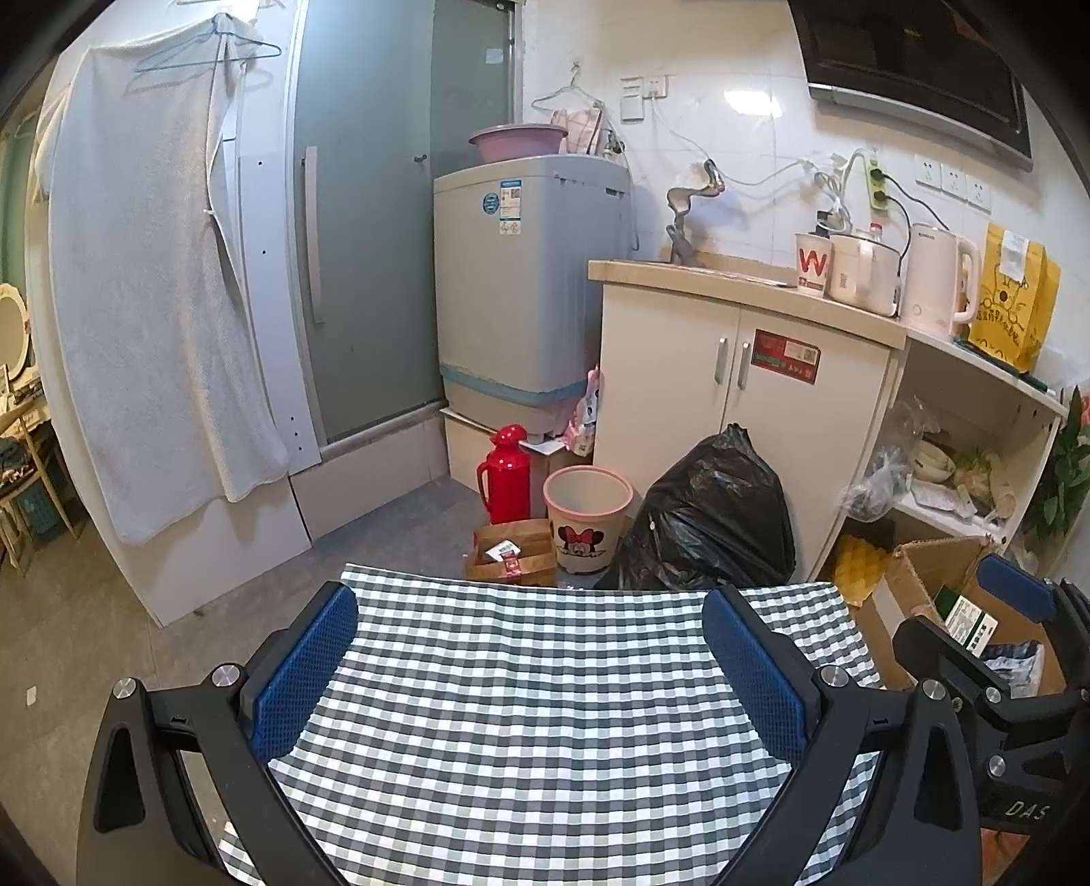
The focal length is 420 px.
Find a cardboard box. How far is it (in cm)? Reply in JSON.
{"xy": [535, 567], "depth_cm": 83.5}
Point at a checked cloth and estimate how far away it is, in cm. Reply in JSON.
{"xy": [490, 733], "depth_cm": 28.5}
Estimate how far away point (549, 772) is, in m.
0.254
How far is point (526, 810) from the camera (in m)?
0.226
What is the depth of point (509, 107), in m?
1.182
